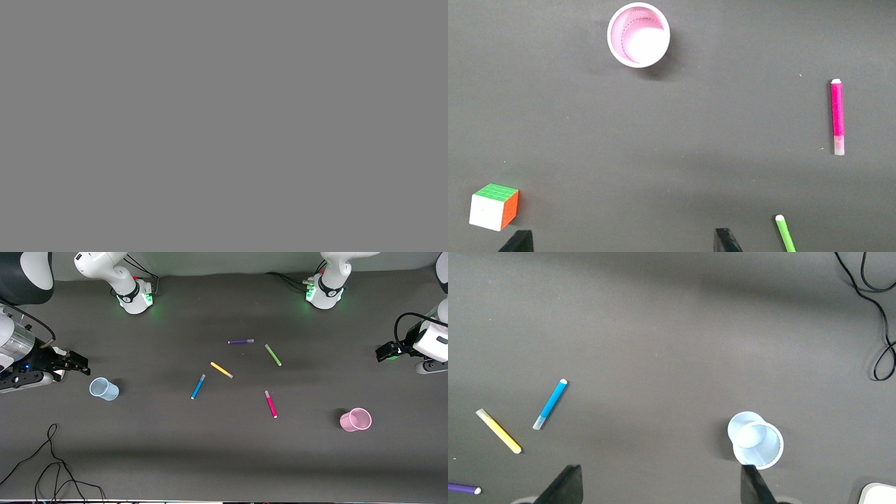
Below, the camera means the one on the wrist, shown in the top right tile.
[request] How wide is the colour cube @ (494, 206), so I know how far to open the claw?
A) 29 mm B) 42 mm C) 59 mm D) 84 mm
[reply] D
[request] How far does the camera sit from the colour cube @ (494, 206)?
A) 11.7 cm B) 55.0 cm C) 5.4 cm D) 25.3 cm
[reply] B
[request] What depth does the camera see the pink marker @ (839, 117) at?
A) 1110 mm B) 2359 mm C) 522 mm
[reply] C
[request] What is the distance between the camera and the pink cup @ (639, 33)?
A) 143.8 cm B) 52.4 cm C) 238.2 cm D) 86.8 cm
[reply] B
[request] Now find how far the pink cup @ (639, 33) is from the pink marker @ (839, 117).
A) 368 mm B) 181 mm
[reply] A
